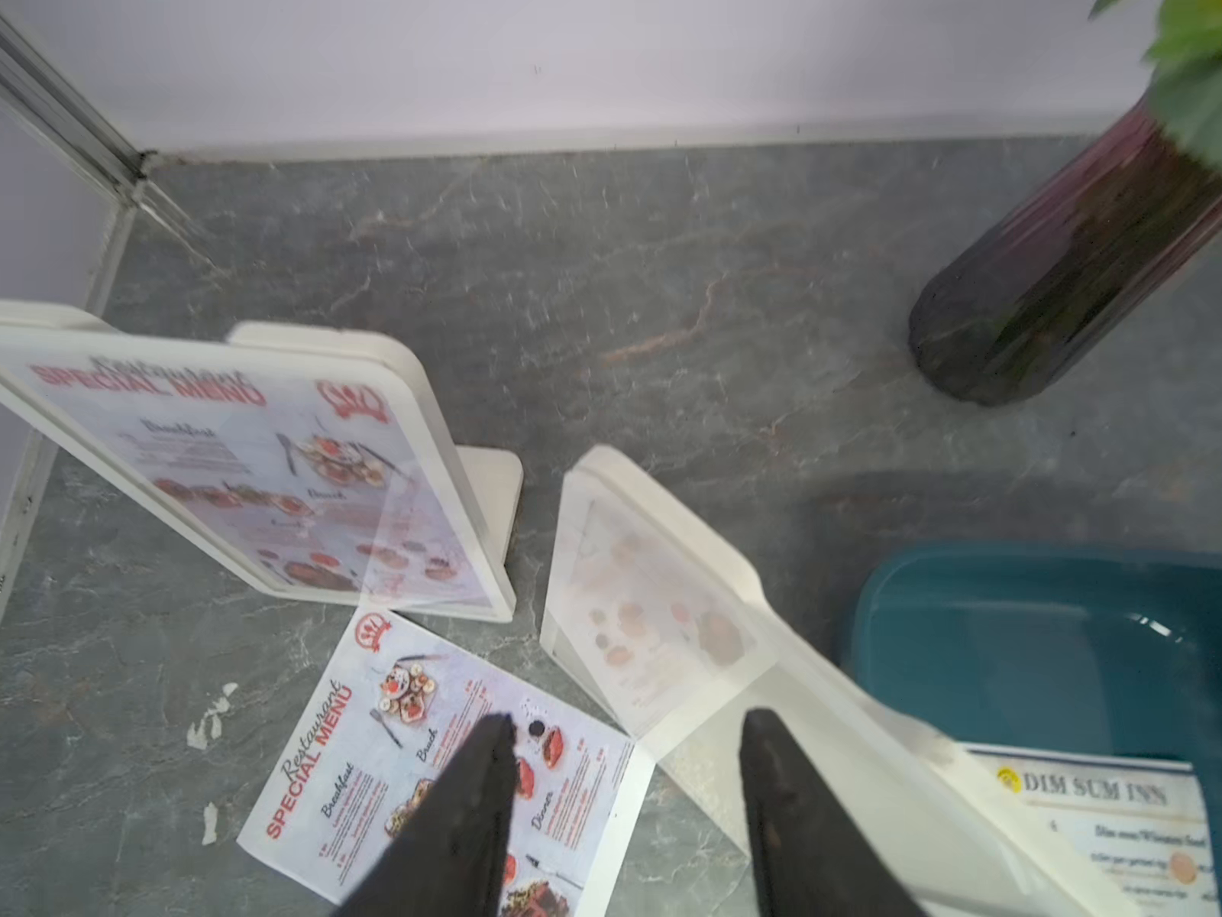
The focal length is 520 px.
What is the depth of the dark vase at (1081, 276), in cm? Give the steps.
Physical size ≈ 8.1 cm
Edge pixels: (1018, 207), (1120, 319)
Size in pixels = √((1120 - 1018)² + (319 - 207)²) = 151 px
Depth = focal length × physical size / size in pixels = 520 × 8.1 / 151 = 27.9 cm
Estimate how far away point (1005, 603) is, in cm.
32.4
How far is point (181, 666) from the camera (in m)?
0.329
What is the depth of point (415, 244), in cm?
42.7
